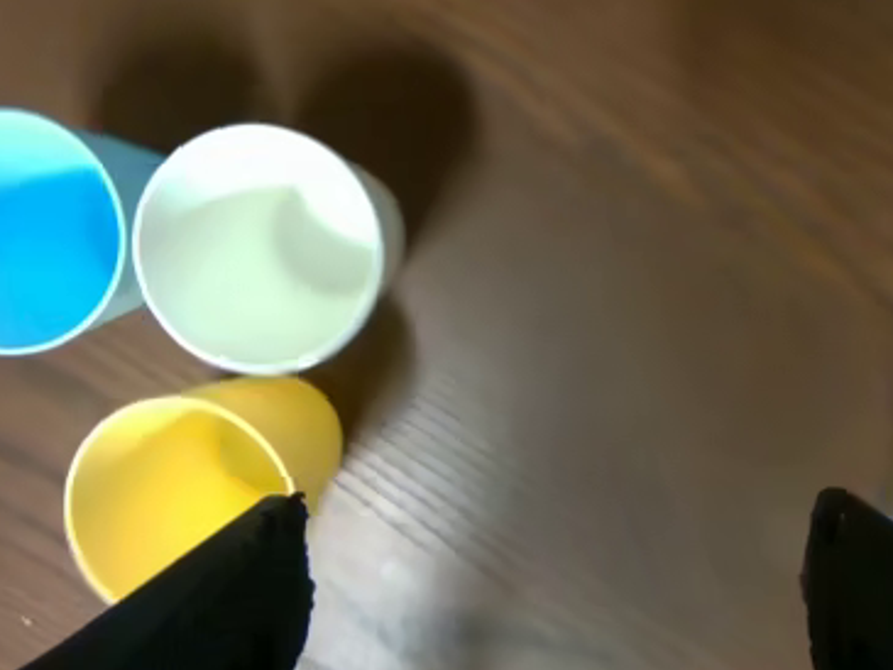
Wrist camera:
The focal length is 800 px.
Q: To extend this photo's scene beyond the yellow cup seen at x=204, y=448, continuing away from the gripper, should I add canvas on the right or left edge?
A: left
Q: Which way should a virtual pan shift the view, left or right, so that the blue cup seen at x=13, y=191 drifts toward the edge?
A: right
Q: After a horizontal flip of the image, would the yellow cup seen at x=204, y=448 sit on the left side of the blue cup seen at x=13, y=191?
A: yes
